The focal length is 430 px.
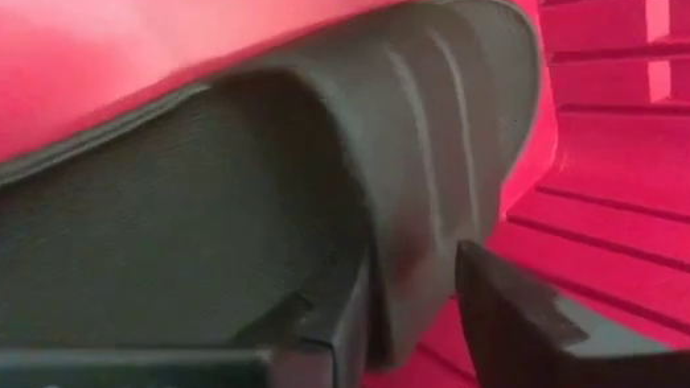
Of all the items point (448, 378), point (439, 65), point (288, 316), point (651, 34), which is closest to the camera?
point (288, 316)

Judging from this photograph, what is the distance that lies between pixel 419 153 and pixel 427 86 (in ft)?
0.065

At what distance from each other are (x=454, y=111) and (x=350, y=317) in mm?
83

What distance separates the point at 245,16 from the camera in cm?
14.4

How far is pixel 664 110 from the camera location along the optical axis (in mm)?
213

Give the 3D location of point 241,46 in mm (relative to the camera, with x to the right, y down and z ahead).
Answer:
(-34, -49, 145)

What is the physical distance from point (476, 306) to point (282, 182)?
0.235 ft

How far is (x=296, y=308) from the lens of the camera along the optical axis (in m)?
0.072

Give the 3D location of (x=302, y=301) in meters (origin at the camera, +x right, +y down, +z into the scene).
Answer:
(-0.007, 0.018, 0.074)

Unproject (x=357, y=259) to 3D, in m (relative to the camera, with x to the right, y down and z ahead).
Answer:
(0.003, 0.014, 0.095)

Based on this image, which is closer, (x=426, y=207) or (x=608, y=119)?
(x=426, y=207)

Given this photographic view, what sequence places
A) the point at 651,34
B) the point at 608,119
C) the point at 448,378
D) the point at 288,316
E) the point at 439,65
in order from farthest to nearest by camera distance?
the point at 608,119, the point at 651,34, the point at 448,378, the point at 439,65, the point at 288,316

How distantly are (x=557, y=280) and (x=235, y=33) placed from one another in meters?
0.170

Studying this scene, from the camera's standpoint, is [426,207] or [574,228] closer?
[426,207]

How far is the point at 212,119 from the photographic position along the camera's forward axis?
12.3 centimetres

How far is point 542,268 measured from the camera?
202mm

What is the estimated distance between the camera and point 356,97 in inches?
4.30

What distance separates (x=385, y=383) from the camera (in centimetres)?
18.1

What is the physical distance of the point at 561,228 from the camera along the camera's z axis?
0.219 m

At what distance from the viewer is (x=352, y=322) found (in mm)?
80

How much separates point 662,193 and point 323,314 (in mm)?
218

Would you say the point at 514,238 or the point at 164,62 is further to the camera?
the point at 514,238

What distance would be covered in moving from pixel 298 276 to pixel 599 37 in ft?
0.656
